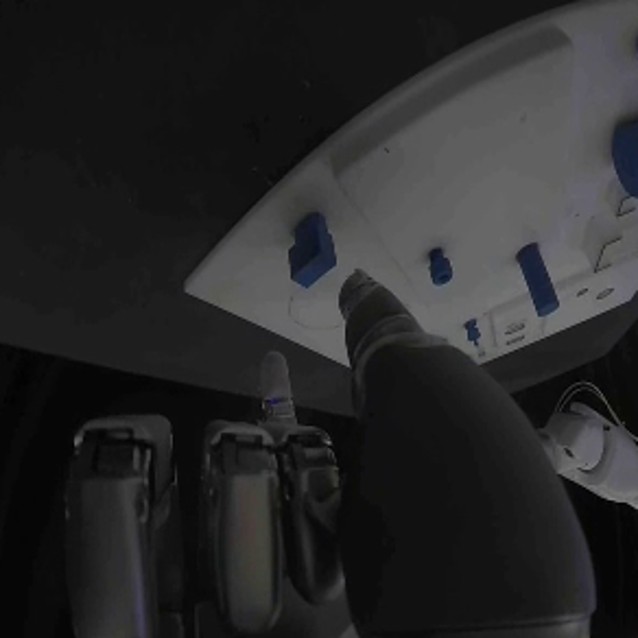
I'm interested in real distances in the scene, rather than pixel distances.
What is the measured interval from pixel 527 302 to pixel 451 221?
0.165 meters

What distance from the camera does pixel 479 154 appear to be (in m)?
0.116

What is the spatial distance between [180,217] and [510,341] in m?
0.360

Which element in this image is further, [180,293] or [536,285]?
[180,293]

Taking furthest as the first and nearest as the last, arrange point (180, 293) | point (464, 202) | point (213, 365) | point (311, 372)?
point (311, 372) > point (213, 365) > point (180, 293) > point (464, 202)

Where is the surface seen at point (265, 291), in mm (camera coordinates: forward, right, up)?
(200, -36, 15)

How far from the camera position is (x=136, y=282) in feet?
0.572

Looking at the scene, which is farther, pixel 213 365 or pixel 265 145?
pixel 213 365

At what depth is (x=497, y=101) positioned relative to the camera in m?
0.096

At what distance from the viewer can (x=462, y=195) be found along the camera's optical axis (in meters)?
0.135

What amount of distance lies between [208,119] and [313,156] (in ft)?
0.158

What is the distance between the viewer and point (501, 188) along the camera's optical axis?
0.131 m

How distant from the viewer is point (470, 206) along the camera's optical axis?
140 mm

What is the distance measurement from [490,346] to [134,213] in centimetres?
38.0

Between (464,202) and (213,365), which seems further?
(213,365)

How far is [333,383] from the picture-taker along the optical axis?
0.367m

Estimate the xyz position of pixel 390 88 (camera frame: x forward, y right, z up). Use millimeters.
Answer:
(115, 28, 82)

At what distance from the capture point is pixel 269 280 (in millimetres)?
192

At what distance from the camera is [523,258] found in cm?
16.6

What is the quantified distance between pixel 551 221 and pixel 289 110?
0.162 meters

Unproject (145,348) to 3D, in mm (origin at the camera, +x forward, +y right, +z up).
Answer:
(230, -150, -15)

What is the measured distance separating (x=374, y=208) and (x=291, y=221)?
1.75 inches

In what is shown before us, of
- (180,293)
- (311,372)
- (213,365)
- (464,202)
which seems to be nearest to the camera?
(464,202)
